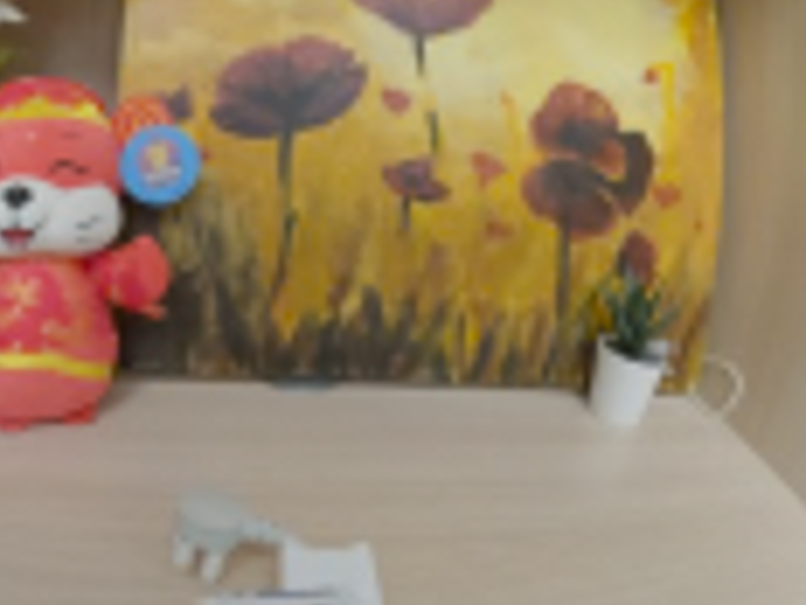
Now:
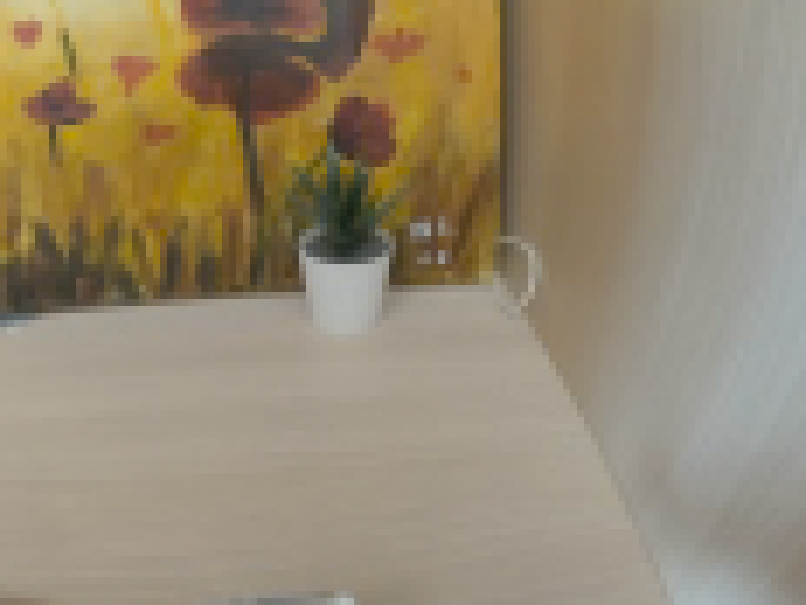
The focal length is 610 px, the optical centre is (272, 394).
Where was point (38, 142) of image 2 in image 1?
[389, 210]
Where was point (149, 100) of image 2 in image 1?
[495, 199]
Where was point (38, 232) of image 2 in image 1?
[366, 299]
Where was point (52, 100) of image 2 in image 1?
[411, 174]
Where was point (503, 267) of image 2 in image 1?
[701, 382]
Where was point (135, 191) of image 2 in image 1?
[468, 278]
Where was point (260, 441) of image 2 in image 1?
[617, 501]
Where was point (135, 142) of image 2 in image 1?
[478, 234]
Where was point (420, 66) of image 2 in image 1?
[676, 215]
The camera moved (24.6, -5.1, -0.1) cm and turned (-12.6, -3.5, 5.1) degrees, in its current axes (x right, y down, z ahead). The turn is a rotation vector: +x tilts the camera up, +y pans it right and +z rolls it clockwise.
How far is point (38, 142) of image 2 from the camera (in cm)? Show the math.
Match in image 1: (389, 210)
Lens distortion: too large to triangulate
Depth by eye: about 36.2 cm
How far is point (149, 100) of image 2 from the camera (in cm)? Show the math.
Match in image 1: (495, 199)
Lens distortion: too large to triangulate
Depth by eye: about 35.2 cm
